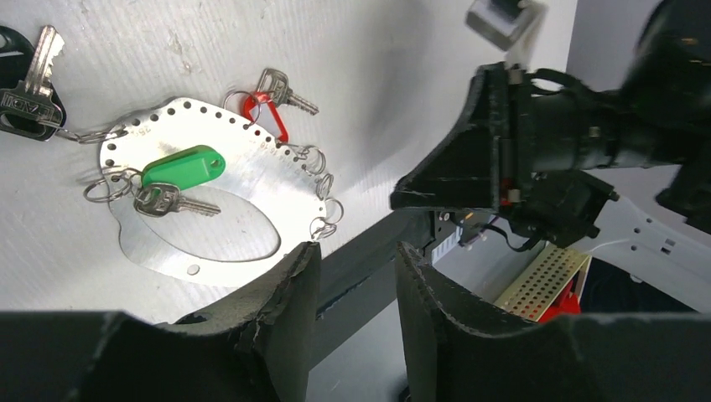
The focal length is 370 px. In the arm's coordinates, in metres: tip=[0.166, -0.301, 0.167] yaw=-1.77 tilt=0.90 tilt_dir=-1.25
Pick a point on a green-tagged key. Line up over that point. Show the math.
Green-tagged key: pixel (194, 167)
Going straight down, the gripper lands at: (201, 164)
Offset right in the picture ≈ -0.004 m
Offset up in the picture ≈ -0.001 m
Picture right, in the arm's axes = (cos(yaw), sin(yaw)) = (cos(-1.77), sin(-1.77)) = (-0.198, -0.980)
Picture up, in the arm's axes = (-sin(yaw), cos(yaw)) = (0.980, -0.198)
Move = offset right × picture right + offset up × picture up = -0.004 × (-0.198, -0.980) + (-0.001) × (0.980, -0.198) = (0.000, 0.004) m
New position = tip + move = (0.166, -0.301) + (0.000, 0.004) = (0.166, -0.297) m
Distance to move = √(0.000² + 0.004²) = 0.004 m
Lined up before the move (within 0.02 m)? 0.004 < 0.02, so yes
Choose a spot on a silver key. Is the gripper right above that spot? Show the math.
Silver key: pixel (282, 95)
Going straight down, the gripper lands at: (201, 164)
Offset right in the picture ≈ 0.069 m
Offset up in the picture ≈ 0.032 m
Picture right, in the arm's axes = (cos(yaw), sin(yaw)) = (cos(-1.77), sin(-1.77)) = (-0.198, -0.980)
Picture up, in the arm's axes = (-sin(yaw), cos(yaw)) = (0.980, -0.198)
Move = offset right × picture right + offset up × picture up = 0.069 × (-0.198, -0.980) + 0.032 × (0.980, -0.198) = (0.018, -0.074) m
New position = tip + move = (0.166, -0.301) + (0.018, -0.074) = (0.184, -0.375) m
Distance to move = √(0.018² + (-0.074)²) = 0.076 m
Lined up (within 0.02 m)? 0.076 ≥ 0.02, so no
